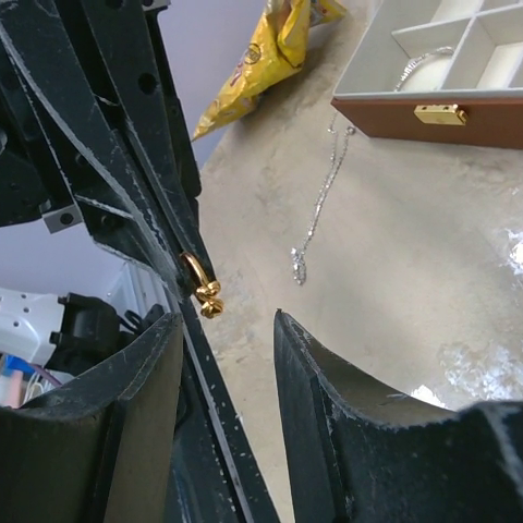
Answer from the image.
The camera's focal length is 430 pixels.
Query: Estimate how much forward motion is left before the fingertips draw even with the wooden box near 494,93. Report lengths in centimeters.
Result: Approx. 15.9 centimeters.
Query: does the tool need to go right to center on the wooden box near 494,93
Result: Yes
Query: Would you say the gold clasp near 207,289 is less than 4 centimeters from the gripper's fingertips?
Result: Yes
